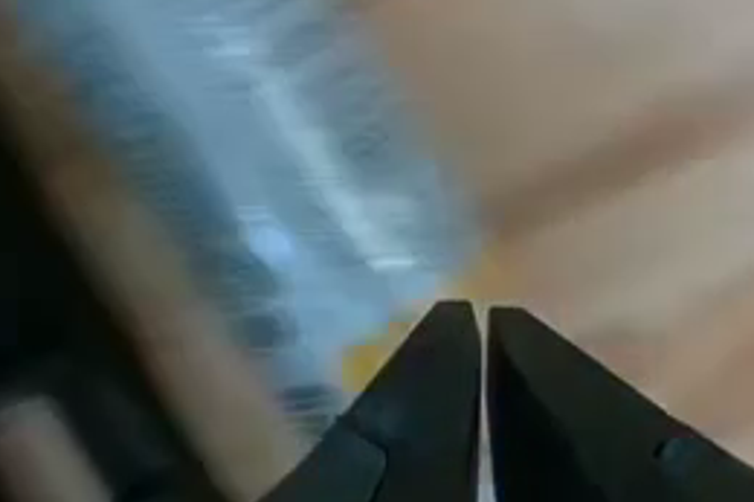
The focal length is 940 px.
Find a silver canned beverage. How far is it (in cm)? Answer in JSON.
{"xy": [198, 39], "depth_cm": 16.9}
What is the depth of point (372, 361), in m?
0.18
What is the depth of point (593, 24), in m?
0.22
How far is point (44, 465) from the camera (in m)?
0.23
